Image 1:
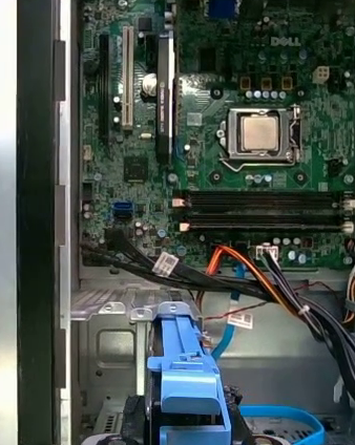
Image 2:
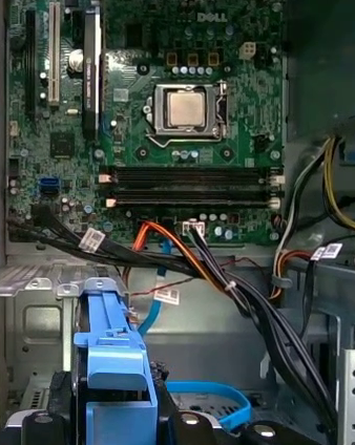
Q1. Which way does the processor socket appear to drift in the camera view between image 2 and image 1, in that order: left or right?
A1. right

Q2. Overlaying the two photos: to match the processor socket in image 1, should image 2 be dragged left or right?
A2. right

